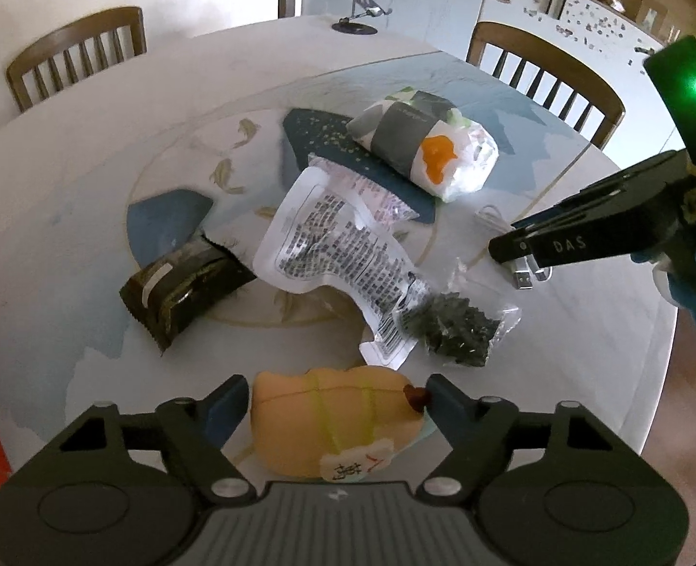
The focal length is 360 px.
Is the point at (x=267, y=222) less than 10 centimetres from the camera? Answer: no
Is the point at (x=548, y=325) less than 30 centimetres from the camera? Answer: yes
Is the point at (x=426, y=251) less than 50 centimetres from the camera? Answer: yes
Is the point at (x=97, y=245) less than 50 centimetres from the camera? Answer: yes
Is the point at (x=165, y=238) less than 40 centimetres from the camera? Answer: yes
Is the point at (x=569, y=378) less than 40 centimetres from the camera? Answer: yes
What is the distance between the camera and the point at (x=172, y=383)? (in cm) Digits only. Answer: 16.9
So how far is the point at (x=426, y=251) from the point at (x=97, y=245)? (in cm) Digits only. Answer: 23.2
